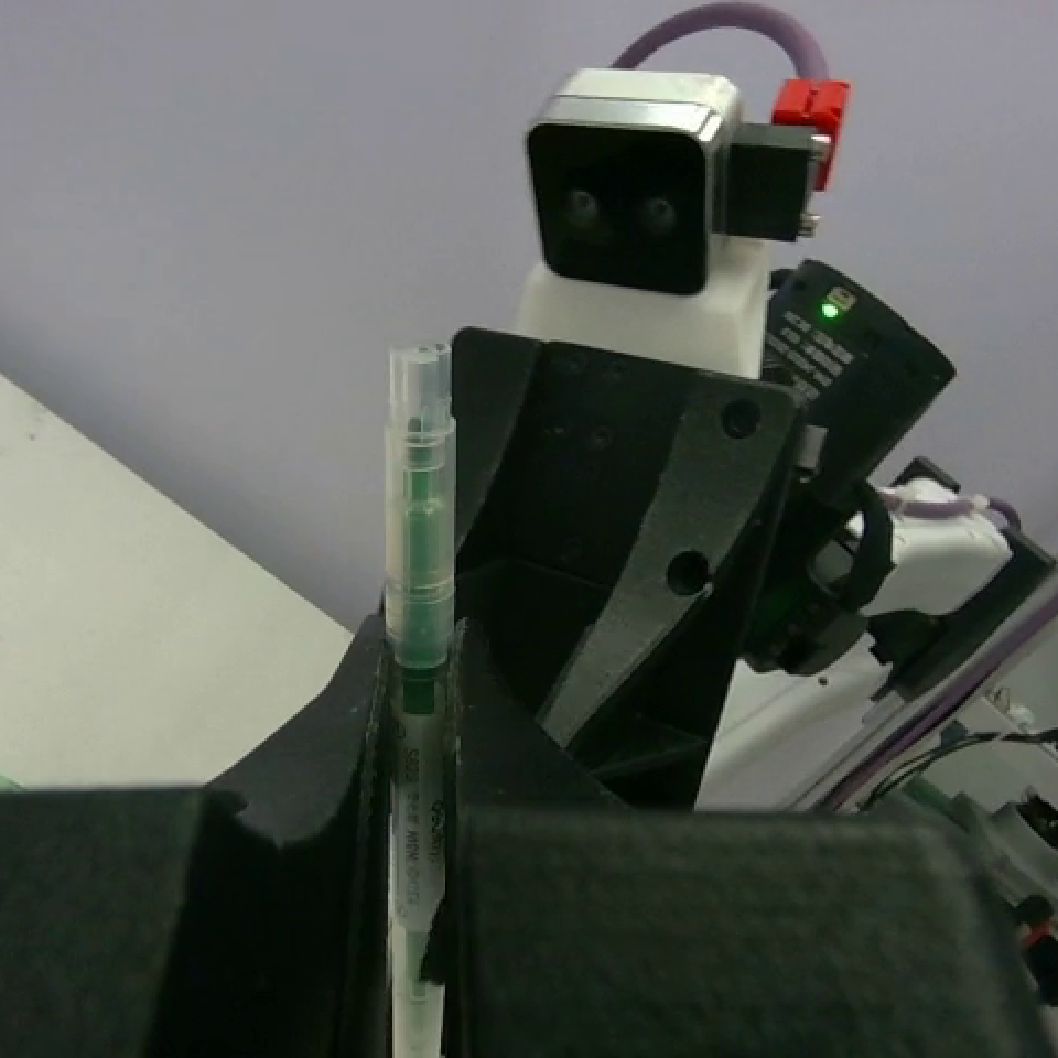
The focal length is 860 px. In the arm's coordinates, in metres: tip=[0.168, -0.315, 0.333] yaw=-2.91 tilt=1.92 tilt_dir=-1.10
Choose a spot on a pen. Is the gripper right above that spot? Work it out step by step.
Pen: at (422, 380)
Spot straight below the gripper: below the image
Error right in the image: about -0.029 m
Error up in the image: about -0.014 m (measured parallel to the ground, though from here the point appears above the landing spot)
Image right, in the arm's axes = (cos(yaw), sin(yaw)) = (cos(-2.91), sin(-2.91)) = (-0.973, -0.230)
Image up, in the arm's axes = (-sin(yaw), cos(yaw)) = (0.230, -0.973)
Move = error right * image right + error up * image up = -0.029 * (-0.973, -0.230) + (-0.014) * (0.230, -0.973) = (0.025, 0.020) m
Goal = tip + move = (0.168, -0.315) + (0.025, 0.020) = (0.193, -0.295) m
Distance to move = sqrt(0.025^2 + 0.020^2) = 0.032 m
Lined up (within 0.02 m)? 0.032 >= 0.02, so no
